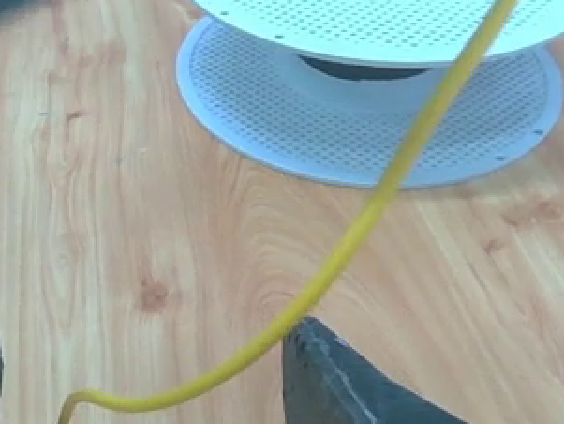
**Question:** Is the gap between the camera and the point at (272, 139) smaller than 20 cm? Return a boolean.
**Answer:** False

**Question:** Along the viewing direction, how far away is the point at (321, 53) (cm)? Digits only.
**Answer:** 32.7

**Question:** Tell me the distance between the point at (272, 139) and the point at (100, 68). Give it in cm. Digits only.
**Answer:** 11.4

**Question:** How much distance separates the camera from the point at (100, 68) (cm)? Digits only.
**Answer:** 43.4

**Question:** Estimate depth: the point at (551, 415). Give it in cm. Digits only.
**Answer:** 28.6

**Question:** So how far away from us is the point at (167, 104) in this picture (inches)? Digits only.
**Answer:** 16.1

